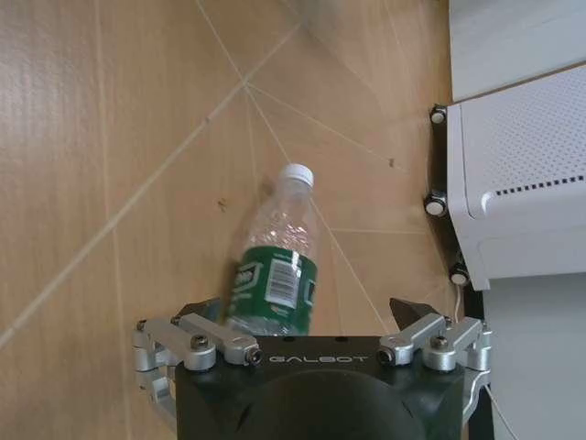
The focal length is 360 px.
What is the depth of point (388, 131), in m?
0.750
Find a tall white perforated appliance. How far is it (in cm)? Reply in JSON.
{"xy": [517, 137], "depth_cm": 93.2}
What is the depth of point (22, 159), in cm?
17.6
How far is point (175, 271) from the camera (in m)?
0.243
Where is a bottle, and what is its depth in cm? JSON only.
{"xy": [273, 291], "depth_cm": 24.9}
